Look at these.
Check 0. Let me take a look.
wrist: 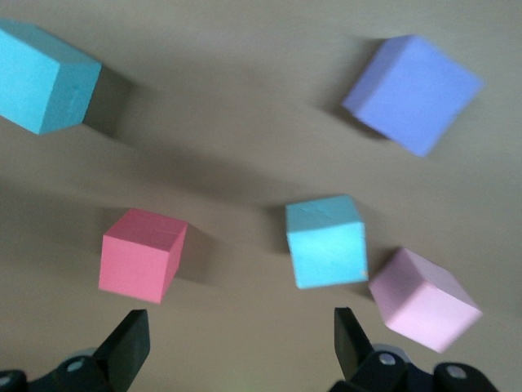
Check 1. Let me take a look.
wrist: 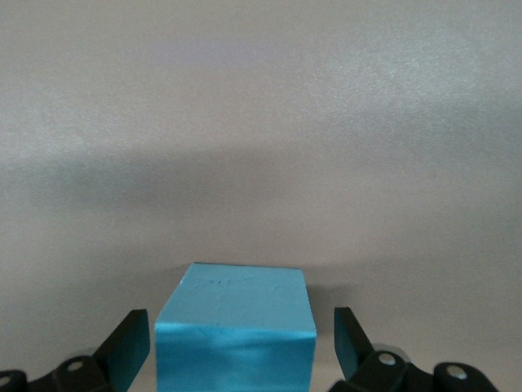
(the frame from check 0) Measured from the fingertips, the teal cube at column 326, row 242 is 11.9 centimetres away.
